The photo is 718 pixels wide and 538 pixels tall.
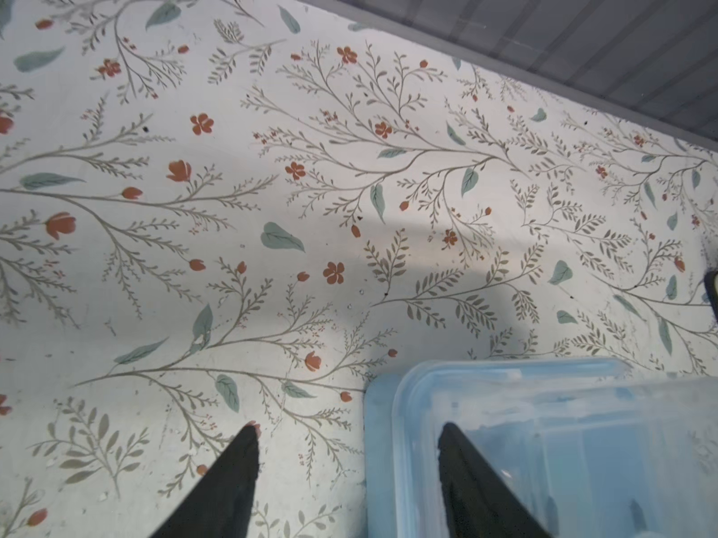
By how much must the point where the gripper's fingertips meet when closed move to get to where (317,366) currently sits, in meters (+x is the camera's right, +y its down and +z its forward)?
(-0.024, 0.011, 0.109)

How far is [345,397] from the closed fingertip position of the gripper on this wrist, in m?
0.114

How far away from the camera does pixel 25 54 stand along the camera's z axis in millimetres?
195

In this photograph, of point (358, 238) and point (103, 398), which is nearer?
point (103, 398)

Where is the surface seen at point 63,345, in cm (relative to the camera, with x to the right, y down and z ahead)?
(-16.7, 4.0, 16.4)

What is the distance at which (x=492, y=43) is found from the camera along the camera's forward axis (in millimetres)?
356

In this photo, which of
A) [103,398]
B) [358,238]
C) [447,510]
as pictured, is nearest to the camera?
[447,510]

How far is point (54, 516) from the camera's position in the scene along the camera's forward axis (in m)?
0.146

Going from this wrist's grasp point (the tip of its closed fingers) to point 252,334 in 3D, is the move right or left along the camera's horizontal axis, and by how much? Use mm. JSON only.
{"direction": "left", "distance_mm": 66}

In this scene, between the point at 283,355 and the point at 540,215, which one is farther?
the point at 540,215

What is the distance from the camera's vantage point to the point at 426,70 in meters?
0.304

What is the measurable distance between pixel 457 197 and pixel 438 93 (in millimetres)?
104

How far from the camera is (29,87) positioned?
7.50 inches

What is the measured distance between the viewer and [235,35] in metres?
0.248

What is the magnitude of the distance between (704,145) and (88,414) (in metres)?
0.711

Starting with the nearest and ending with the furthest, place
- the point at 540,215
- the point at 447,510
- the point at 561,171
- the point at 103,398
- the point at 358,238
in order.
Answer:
the point at 447,510 → the point at 103,398 → the point at 358,238 → the point at 540,215 → the point at 561,171

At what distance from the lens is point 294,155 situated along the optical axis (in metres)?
0.237

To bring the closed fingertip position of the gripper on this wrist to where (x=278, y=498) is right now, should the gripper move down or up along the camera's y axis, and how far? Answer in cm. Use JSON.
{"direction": "down", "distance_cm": 7.7}

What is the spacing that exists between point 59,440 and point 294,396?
12.4 centimetres

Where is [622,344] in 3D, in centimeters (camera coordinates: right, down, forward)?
(24.6, 6.6, 29.2)

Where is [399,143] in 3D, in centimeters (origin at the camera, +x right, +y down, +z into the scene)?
(3.6, -10.5, 27.1)

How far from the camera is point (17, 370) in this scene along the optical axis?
0.155 m

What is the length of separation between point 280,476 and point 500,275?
22.3 cm

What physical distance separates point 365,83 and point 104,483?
1.064ft

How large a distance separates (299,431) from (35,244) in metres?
0.190

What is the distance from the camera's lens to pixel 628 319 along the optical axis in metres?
0.302

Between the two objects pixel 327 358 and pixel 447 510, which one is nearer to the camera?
pixel 447 510
